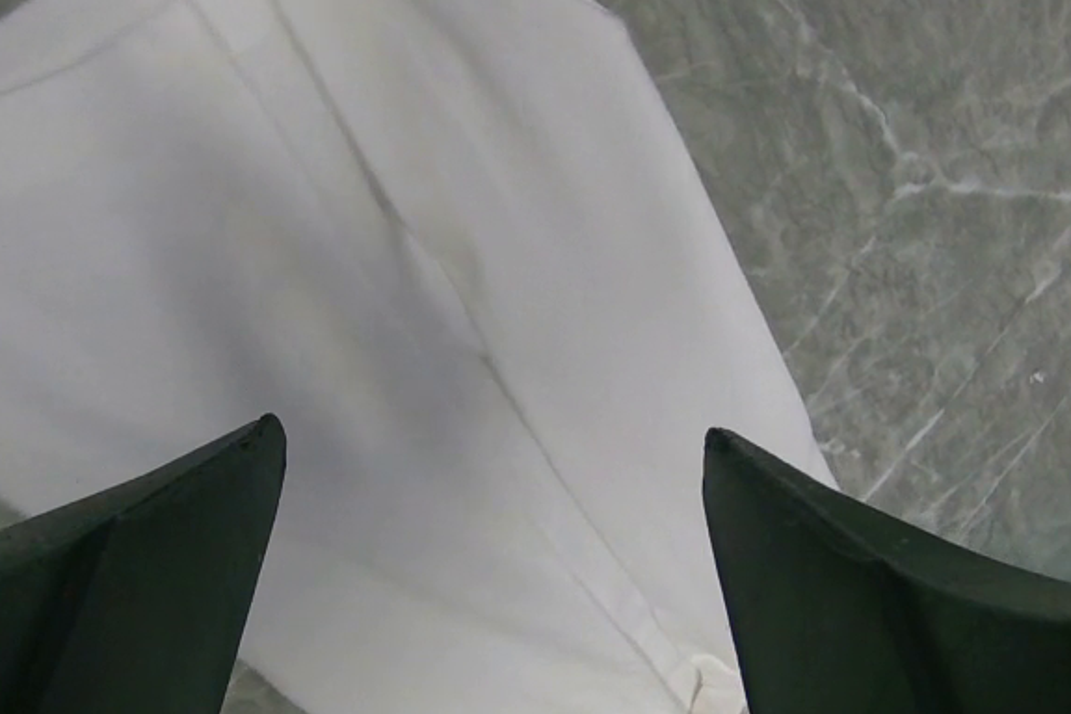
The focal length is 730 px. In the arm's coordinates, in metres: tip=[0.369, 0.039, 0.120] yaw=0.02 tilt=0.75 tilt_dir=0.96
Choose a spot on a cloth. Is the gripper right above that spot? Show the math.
Cloth: at (300, 276)
Going straight down, the gripper lands at: (349, 322)
Gap right in the picture ≈ -0.015 m
Gap up in the picture ≈ 0.017 m
Picture right, in the arm's axes = (cos(yaw), sin(yaw)) = (cos(0.02), sin(0.02)) = (1.000, 0.020)
Picture up, in the arm's axes = (-sin(yaw), cos(yaw)) = (-0.020, 1.000)
Move = gap right · picture right + gap up · picture up = -0.015 · (1.000, 0.020) + 0.017 · (-0.020, 1.000) = (-0.015, 0.017) m
New position = tip + move = (0.369, 0.039) + (-0.015, 0.017) = (0.354, 0.056) m
Length of the move = √((-0.015)² + 0.017²) = 0.023 m
Lined up (within 0.02 m)? 0.023 ≥ 0.02, so no
